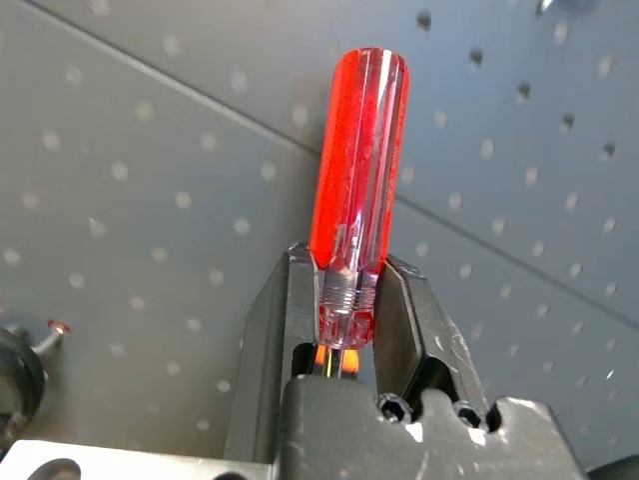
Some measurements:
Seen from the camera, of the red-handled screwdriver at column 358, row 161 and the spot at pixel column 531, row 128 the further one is the spot at pixel column 531, row 128.
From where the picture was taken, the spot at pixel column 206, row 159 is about 145 mm away.
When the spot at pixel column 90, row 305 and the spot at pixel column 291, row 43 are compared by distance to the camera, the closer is the spot at pixel column 291, row 43.
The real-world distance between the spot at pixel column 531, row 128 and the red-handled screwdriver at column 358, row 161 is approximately 91 mm.
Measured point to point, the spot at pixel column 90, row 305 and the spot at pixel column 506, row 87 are 184 mm apart.
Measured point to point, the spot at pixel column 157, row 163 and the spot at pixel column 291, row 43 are 64 mm apart.
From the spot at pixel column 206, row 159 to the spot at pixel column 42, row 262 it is 75 mm.
